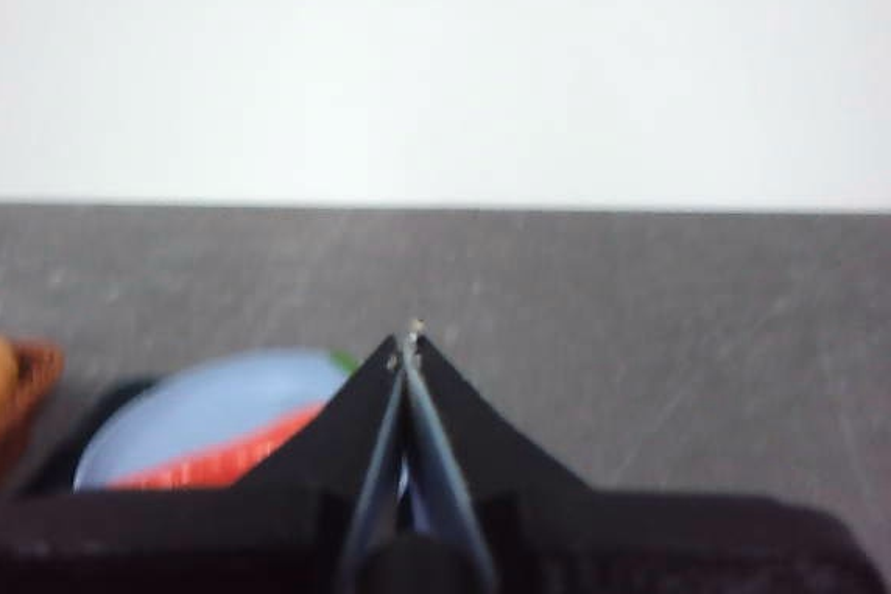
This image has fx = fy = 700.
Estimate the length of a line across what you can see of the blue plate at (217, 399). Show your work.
Real size ≈ 16.3 cm
Edge pixels: (85, 449), (332, 359)
Size in the image = sqrt((332 - 85)^2 + (449 - 359)^2) = 263 px
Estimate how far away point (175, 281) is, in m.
0.68
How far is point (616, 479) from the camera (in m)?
0.43
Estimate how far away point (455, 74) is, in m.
0.76
